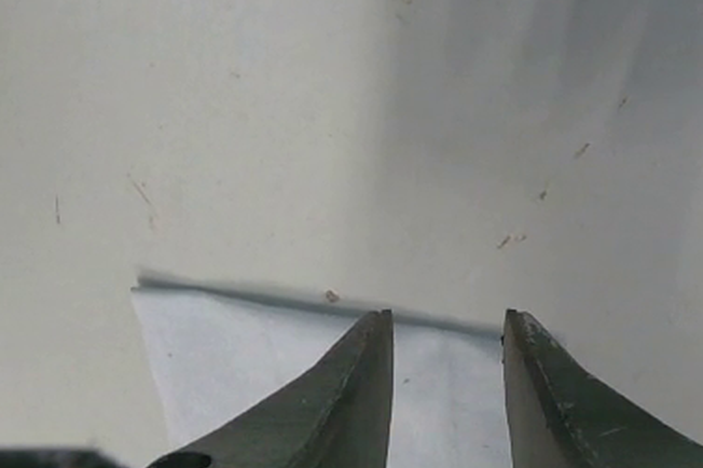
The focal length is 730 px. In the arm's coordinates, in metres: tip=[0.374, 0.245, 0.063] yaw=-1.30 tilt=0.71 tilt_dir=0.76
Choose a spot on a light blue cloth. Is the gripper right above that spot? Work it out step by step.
Light blue cloth: at (222, 353)
Going straight down, the gripper lands at: (511, 266)
Offset right in the picture ~ -0.097 m
Offset up in the picture ~ -0.040 m
Picture right, in the arm's axes = (cos(yaw), sin(yaw)) = (cos(-1.30), sin(-1.30)) = (0.267, -0.964)
Picture up, in the arm's axes = (-sin(yaw), cos(yaw)) = (0.964, 0.267)
Move = offset right * picture right + offset up * picture up = -0.097 * (0.267, -0.964) + (-0.040) * (0.964, 0.267) = (-0.064, 0.083) m
Target = tip + move = (0.374, 0.245) + (-0.064, 0.083) = (0.310, 0.328) m
Distance to move = sqrt((-0.064)**2 + 0.083**2) = 0.105 m
Lined up (within 0.02 m)? 0.105 >= 0.02, so no
